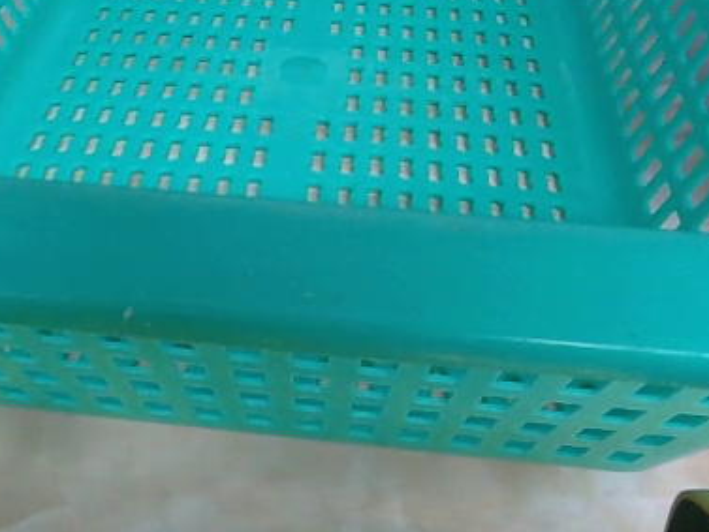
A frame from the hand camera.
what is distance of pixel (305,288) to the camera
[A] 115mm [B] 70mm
B
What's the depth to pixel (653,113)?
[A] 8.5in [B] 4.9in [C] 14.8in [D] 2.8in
A
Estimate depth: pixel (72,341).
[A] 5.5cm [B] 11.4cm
B
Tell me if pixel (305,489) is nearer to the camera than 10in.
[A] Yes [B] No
A
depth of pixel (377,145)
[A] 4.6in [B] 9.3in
B
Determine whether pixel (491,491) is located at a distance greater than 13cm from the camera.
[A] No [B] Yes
B
